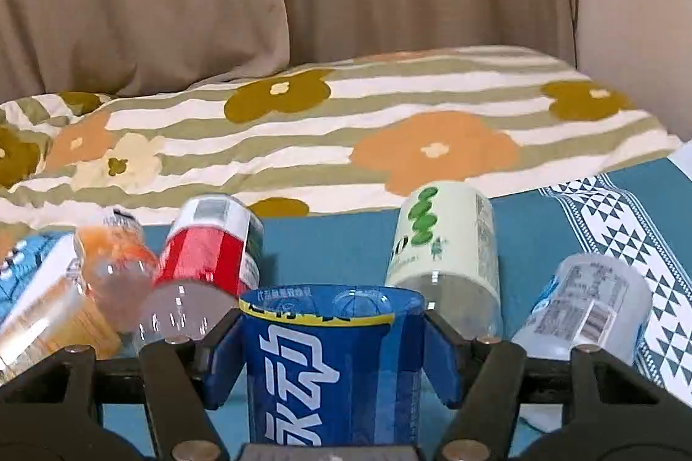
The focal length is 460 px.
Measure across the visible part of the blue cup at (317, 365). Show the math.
Real size ≈ 4.7 cm
Opposite edges: (246, 365), (422, 365)
Size in pixels = 422 − 246 = 176 px
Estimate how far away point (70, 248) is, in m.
0.375
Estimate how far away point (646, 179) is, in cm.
32.5
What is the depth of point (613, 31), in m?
0.969
